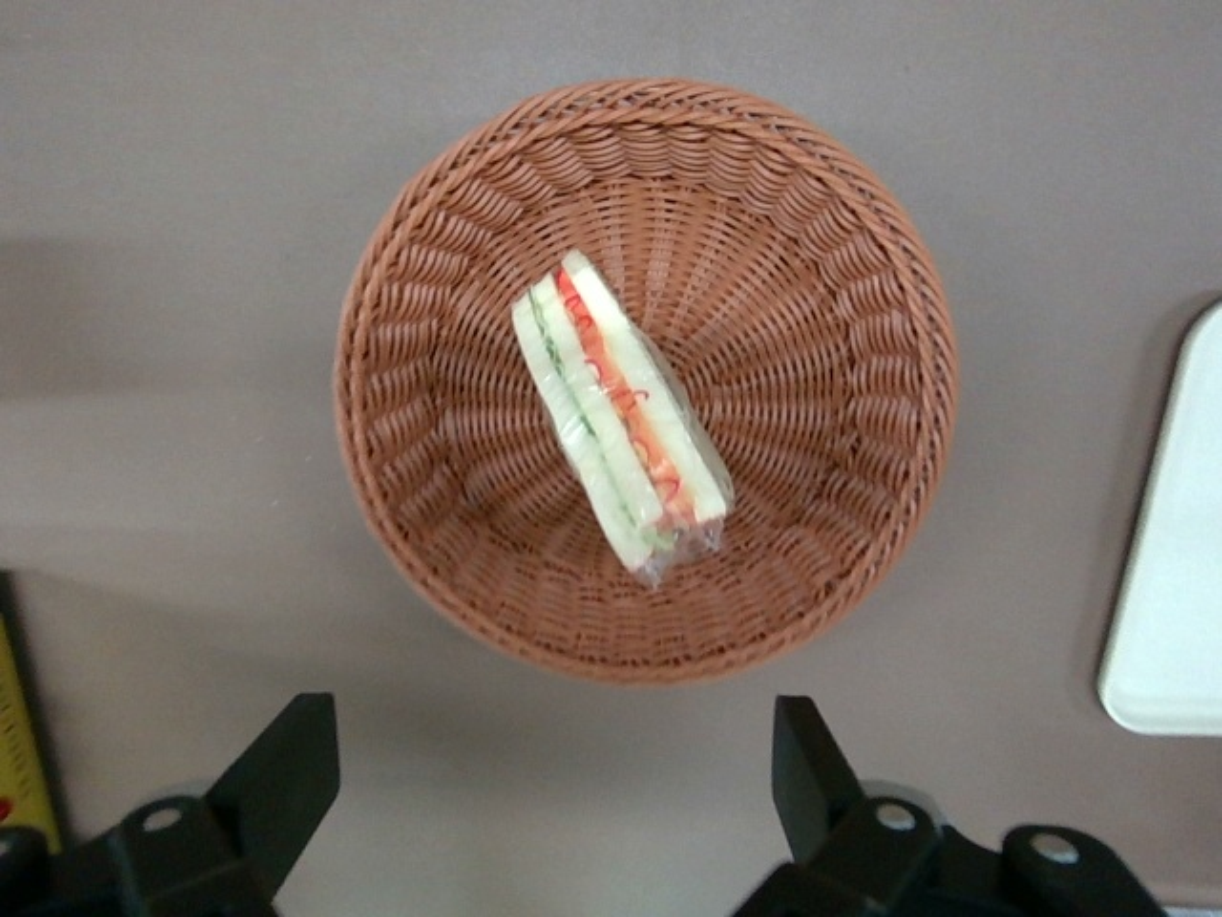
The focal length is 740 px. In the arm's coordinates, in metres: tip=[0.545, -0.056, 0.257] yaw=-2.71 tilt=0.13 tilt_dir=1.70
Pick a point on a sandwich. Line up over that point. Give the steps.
Sandwich: at (617, 417)
Spot straight below the gripper: (598, 494)
Gap right in the image ≈ 0.008 m
Gap up in the image ≈ 0.027 m
Image right, in the arm's axes = (cos(yaw), sin(yaw)) = (cos(-2.71), sin(-2.71)) = (-0.908, -0.418)
Image up, in the arm's axes = (-sin(yaw), cos(yaw)) = (0.418, -0.908)
Move = gap right * image right + gap up * image up = 0.008 * (-0.908, -0.418) + 0.027 * (0.418, -0.908) = (0.004, -0.028) m
Target = tip + move = (0.545, -0.056) + (0.004, -0.028) = (0.549, -0.084) m
Length of the move = sqrt(0.004^2 + (-0.028)^2) = 0.028 m
Lined up before moving (within 0.02 m)? 0.028 >= 0.02, so no
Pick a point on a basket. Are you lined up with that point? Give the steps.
Basket: at (841, 344)
Spot straight below the gripper: (598, 494)
Gap right in the image ≈ 0.119 m
Gap up in the image ≈ 0.046 m
Image right, in the arm's axes = (cos(yaw), sin(yaw)) = (cos(-2.71), sin(-2.71)) = (-0.908, -0.418)
Image up, in the arm's axes = (-sin(yaw), cos(yaw)) = (0.418, -0.908)
Move = gap right * image right + gap up * image up = 0.119 * (-0.908, -0.418) + 0.046 * (0.418, -0.908) = (-0.089, -0.092) m
Target = tip + move = (0.545, -0.056) + (-0.089, -0.092) = (0.456, -0.148) m
Length of the move = sqrt((-0.089)^2 + (-0.092)^2) = 0.128 m
Lined up (within 0.02 m)? 0.128 >= 0.02, so no
